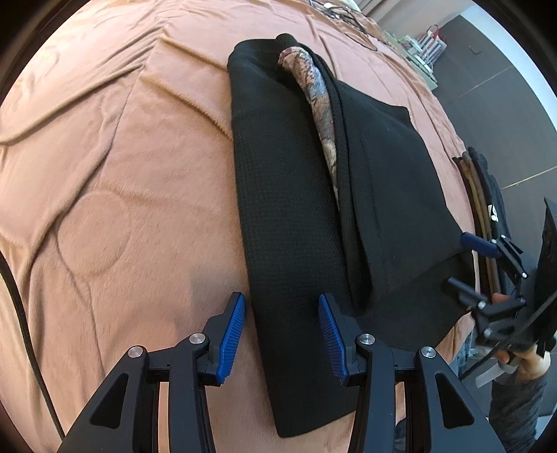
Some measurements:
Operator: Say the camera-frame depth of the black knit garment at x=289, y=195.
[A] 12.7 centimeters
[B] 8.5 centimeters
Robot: A
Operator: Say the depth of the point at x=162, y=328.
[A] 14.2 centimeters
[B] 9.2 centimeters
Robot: B
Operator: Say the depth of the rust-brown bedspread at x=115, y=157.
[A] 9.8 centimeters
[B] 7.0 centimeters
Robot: A
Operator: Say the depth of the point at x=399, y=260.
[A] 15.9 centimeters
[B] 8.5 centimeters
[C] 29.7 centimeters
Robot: A
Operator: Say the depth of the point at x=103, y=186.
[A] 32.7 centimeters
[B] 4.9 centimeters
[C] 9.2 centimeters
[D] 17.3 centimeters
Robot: C
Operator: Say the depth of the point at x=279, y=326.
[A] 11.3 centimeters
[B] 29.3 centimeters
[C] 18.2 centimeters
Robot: A
